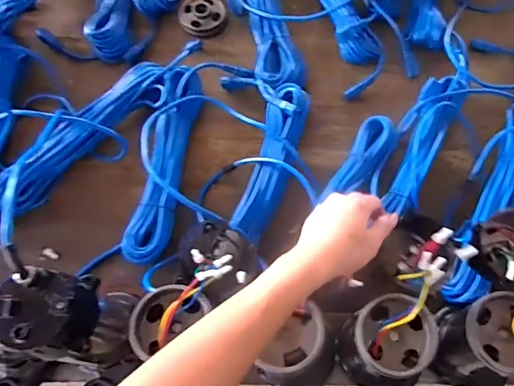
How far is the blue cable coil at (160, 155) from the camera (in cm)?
75.8
